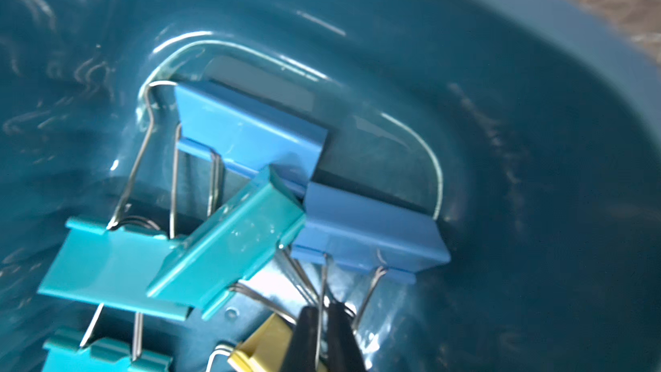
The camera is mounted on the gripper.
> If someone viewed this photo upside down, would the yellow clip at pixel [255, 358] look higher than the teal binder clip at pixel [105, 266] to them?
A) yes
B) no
A
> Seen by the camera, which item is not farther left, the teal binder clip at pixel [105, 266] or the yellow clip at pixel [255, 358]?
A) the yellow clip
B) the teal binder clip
A
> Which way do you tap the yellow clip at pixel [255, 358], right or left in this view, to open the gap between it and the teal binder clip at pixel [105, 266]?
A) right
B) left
A
